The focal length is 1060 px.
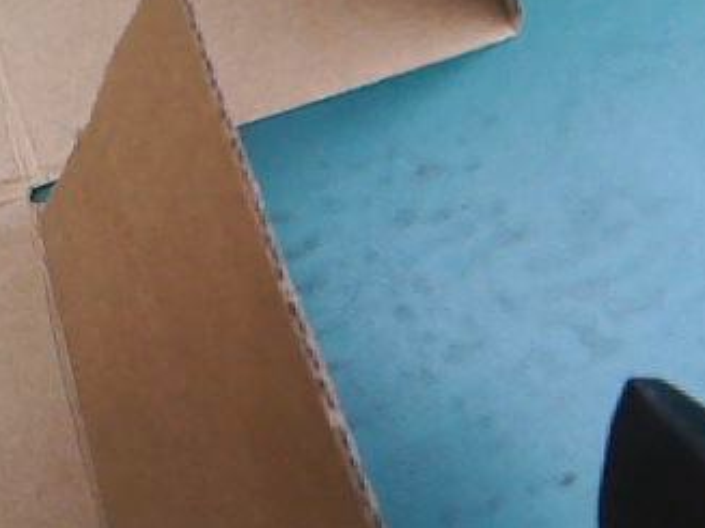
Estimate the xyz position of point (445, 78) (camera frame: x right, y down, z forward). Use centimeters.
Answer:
(1.9, -3.8, 21.8)

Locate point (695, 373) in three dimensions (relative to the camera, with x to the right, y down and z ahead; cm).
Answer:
(6.5, 2.0, 21.3)

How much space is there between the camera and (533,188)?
0.710 feet

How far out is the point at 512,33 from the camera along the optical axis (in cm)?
22.0

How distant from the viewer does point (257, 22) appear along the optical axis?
0.22 metres

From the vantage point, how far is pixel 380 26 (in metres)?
0.22

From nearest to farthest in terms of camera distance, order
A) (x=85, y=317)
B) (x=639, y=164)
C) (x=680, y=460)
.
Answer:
(x=680, y=460) < (x=85, y=317) < (x=639, y=164)

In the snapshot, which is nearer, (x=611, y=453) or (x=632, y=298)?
(x=611, y=453)

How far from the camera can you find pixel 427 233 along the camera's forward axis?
0.699 feet

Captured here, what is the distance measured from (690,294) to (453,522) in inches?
2.51

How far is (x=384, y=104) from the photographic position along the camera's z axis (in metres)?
0.22

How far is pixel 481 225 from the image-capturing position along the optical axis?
0.21 meters

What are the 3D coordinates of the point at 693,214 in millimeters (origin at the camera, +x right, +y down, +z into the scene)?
(67, -10, 218)

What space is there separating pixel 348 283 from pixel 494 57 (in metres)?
0.06

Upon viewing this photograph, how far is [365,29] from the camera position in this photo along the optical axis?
21.8cm

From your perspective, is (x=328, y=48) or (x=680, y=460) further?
(x=328, y=48)

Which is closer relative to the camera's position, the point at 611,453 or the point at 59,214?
the point at 611,453

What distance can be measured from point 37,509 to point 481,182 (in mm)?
106

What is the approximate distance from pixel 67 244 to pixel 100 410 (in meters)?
0.03

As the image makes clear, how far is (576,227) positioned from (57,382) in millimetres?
106

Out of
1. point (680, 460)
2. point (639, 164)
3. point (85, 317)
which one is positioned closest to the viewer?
point (680, 460)

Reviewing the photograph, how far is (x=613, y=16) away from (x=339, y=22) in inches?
2.22

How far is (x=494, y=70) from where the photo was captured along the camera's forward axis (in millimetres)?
219
